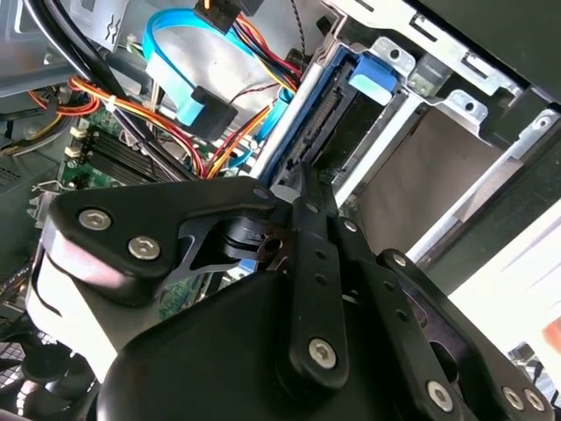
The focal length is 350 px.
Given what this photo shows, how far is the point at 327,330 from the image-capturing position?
70 millimetres

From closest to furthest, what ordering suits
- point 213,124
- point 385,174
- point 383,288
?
point 383,288 → point 213,124 → point 385,174

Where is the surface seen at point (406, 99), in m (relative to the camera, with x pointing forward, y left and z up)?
(0.138, -0.051, 0.044)

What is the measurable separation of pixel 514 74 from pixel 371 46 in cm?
4.9

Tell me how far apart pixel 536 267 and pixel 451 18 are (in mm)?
346

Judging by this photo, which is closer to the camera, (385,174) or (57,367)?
(385,174)

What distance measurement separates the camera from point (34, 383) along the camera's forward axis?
300mm

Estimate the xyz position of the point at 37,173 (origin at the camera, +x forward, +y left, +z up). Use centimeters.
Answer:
(31.1, 21.9, 3.2)

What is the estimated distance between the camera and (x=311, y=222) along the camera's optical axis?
115 mm

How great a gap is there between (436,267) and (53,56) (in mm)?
268

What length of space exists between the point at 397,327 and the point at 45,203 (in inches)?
13.32

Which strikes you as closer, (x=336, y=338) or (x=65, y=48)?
(x=336, y=338)

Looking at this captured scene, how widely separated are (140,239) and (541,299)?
1.448ft

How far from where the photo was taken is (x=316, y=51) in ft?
0.80

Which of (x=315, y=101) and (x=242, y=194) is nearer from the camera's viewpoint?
(x=242, y=194)

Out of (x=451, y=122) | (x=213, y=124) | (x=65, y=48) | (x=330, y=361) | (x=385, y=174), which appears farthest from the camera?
(x=385, y=174)

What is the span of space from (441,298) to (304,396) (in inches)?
2.54

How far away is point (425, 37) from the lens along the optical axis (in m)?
0.11

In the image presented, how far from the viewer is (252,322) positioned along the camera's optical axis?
0.237ft

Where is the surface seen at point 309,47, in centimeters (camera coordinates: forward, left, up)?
(26.8, -2.4, 12.5)

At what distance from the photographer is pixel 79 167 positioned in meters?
0.32

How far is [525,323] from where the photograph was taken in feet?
1.27

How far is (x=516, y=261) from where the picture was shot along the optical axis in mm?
351
